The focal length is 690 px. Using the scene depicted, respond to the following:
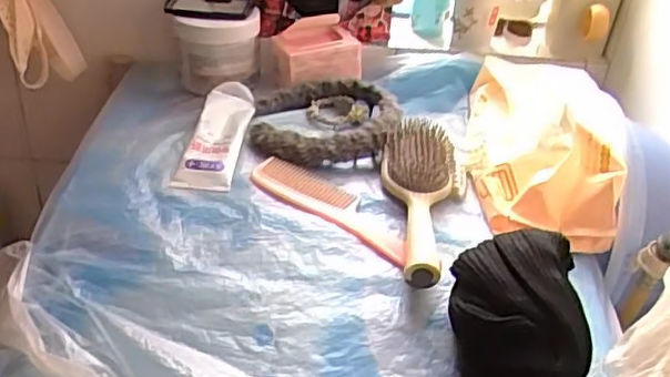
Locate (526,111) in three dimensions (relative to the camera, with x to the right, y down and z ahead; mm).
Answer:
(208, -84, 750)

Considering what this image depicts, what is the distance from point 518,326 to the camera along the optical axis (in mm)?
488

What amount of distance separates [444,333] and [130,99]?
1.572 feet

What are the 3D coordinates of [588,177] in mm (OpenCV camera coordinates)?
(232, -10, 632)

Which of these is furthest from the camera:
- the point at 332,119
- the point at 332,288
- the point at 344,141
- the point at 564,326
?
the point at 332,119

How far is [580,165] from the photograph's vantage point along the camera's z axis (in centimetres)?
63.2

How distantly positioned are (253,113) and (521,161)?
29.0cm

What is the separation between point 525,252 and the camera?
0.532 metres

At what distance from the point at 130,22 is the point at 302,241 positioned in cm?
65.6

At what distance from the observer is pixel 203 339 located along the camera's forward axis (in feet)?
1.791

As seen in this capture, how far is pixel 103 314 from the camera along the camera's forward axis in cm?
55.2

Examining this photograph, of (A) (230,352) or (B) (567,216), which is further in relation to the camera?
(B) (567,216)

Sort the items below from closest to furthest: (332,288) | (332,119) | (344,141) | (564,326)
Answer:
(564,326)
(332,288)
(344,141)
(332,119)

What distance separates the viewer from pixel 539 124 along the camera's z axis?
0.711 m

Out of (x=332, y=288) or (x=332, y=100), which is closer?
(x=332, y=288)

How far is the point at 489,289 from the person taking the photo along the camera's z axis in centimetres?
52.1

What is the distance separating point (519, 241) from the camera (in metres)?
0.546

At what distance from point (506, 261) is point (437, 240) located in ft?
0.324

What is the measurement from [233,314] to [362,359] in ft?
0.363

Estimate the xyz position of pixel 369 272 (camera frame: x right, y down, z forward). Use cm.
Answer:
(3.0, 7.2, 59.8)

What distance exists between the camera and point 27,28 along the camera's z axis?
30.32 inches

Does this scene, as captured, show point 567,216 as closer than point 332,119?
Yes

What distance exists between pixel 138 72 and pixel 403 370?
1.712ft
